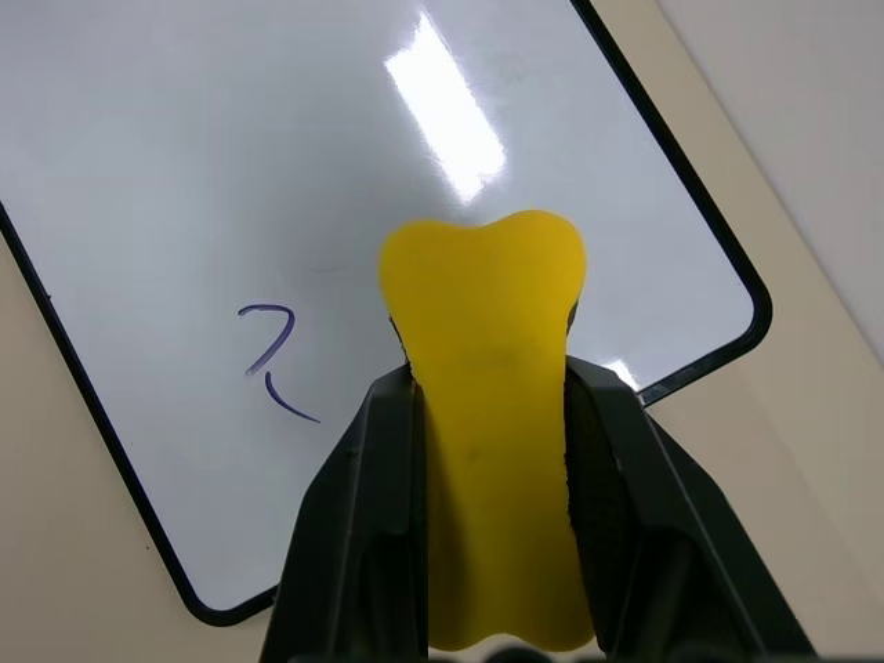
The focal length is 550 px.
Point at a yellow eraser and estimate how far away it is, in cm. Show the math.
Location: (479, 297)
Endpoints: (481, 226), (489, 635)
Span in the image = √((489 - 481)² + (635 - 226)²) = 409 px
True span ≈ 6.1 cm
Distance = focal length · true span / span in the image = 550 · 6.1 / 409 = 8.2 cm
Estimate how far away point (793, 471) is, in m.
0.165
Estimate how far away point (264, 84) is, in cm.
16.9
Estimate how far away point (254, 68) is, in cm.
16.9
